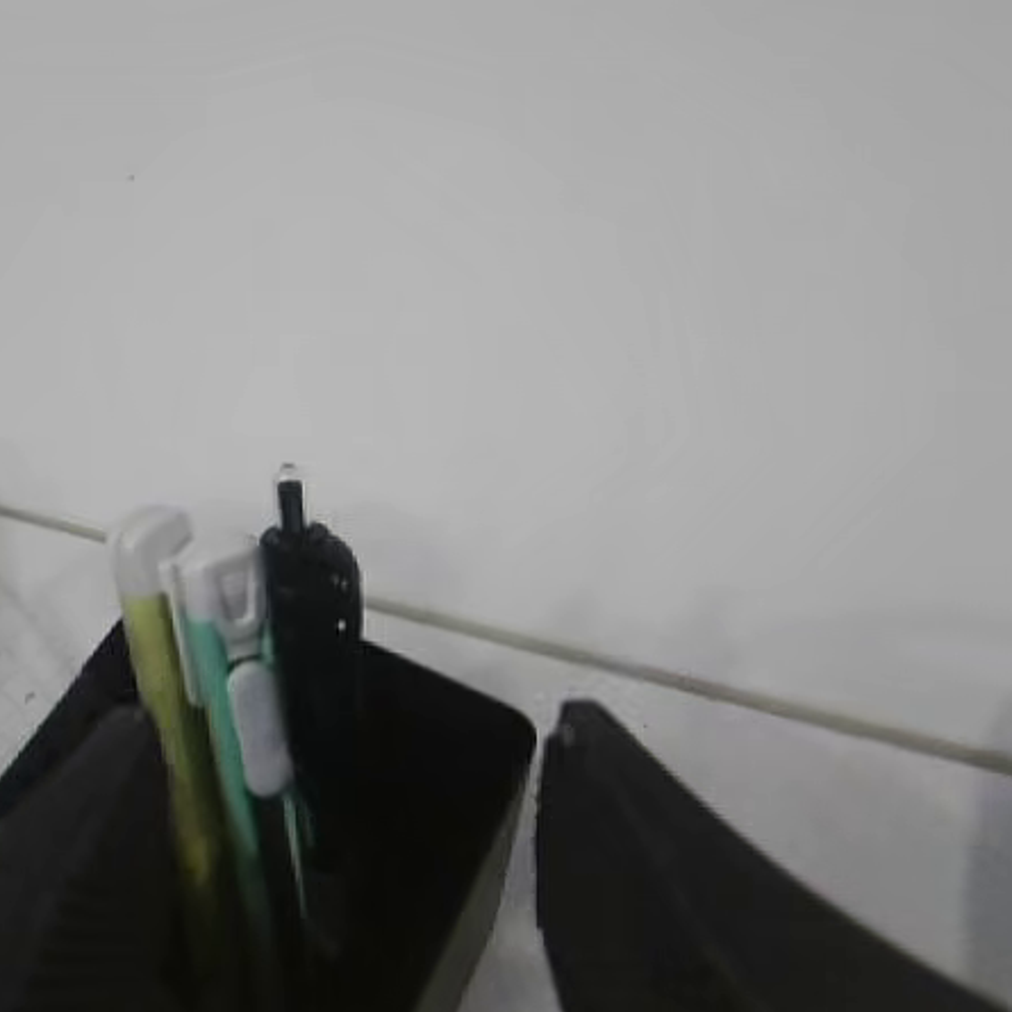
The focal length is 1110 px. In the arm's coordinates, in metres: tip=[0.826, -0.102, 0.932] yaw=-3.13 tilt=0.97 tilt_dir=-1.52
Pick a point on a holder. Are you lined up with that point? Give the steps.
Holder: pixel (424, 908)
Where the gripper would land, going straight down: (368, 897)
Offset right in the picture ≈ 0.009 m
Offset up in the picture ≈ -0.003 m
Picture right, in the arm's axes = (cos(yaw), sin(yaw)) = (cos(-3.13), sin(-3.13)) = (-1.000, -0.012)
Picture up, in the arm's axes = (-sin(yaw), cos(yaw)) = (0.012, -1.000)
Move = offset right * picture right + offset up * picture up = 0.009 * (-1.000, -0.012) + (-0.003) * (0.012, -1.000) = (-0.009, 0.003) m
Goal = tip + move = (0.826, -0.102) + (-0.009, 0.003) = (0.817, -0.099) m
Length of the move = sqrt((-0.009)^2 + 0.003^2) = 0.009 m
Lined up (within 0.02 m)? 0.009 < 0.02, so yes
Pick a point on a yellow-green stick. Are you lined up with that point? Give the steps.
Yellow-green stick: pixel (158, 681)
Where the gripper would land, going straight down: (368, 897)
Offset right in the picture ≈ -0.035 m
Offset up in the picture ≈ 0.032 m
Picture right, in the arm's axes = (cos(yaw), sin(yaw)) = (cos(-3.13), sin(-3.13)) = (-1.000, -0.012)
Picture up, in the arm's axes = (-sin(yaw), cos(yaw)) = (0.012, -1.000)
Move = offset right * picture right + offset up * picture up = -0.035 * (-1.000, -0.012) + 0.032 * (0.012, -1.000) = (0.035, -0.032) m
Goal = tip + move = (0.826, -0.102) + (0.035, -0.032) = (0.861, -0.134) m
Length of the move = sqrt(0.035^2 + (-0.032)^2) = 0.047 m
Lined up (within 0.02 m)? 0.047 >= 0.02, so no
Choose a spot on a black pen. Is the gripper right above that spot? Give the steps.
Black pen: pixel (314, 615)
Where the gripper would land, going straight down: (368, 897)
Offset right in the picture ≈ -0.007 m
Offset up in the picture ≈ 0.037 m
Picture right, in the arm's axes = (cos(yaw), sin(yaw)) = (cos(-3.13), sin(-3.13)) = (-1.000, -0.012)
Picture up, in the arm's axes = (-sin(yaw), cos(yaw)) = (0.012, -1.000)
Move = offset right * picture right + offset up * picture up = -0.007 * (-1.000, -0.012) + 0.037 * (0.012, -1.000) = (0.007, -0.037) m
Goal = tip + move = (0.826, -0.102) + (0.007, -0.037) = (0.833, -0.139) m
Length of the move = sqrt(0.007^2 + (-0.037)^2) = 0.038 m
Lined up (within 0.02 m)? 0.038 >= 0.02, so no
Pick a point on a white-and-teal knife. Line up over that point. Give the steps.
White-and-teal knife: pixel (233, 681)
Where the gripper would land, going straight down: (368, 897)
Offset right in the picture ≈ -0.022 m
Offset up in the picture ≈ 0.030 m
Picture right, in the arm's axes = (cos(yaw), sin(yaw)) = (cos(-3.13), sin(-3.13)) = (-1.000, -0.012)
Picture up, in the arm's axes = (-sin(yaw), cos(yaw)) = (0.012, -1.000)
Move = offset right * picture right + offset up * picture up = -0.022 * (-1.000, -0.012) + 0.030 * (0.012, -1.000) = (0.022, -0.030) m
Goal = tip + move = (0.826, -0.102) + (0.022, -0.030) = (0.848, -0.132) m
Length of the move = sqrt(0.022^2 + (-0.030)^2) = 0.037 m
Lined up already (within 0.02 m)? 0.037 >= 0.02, so no
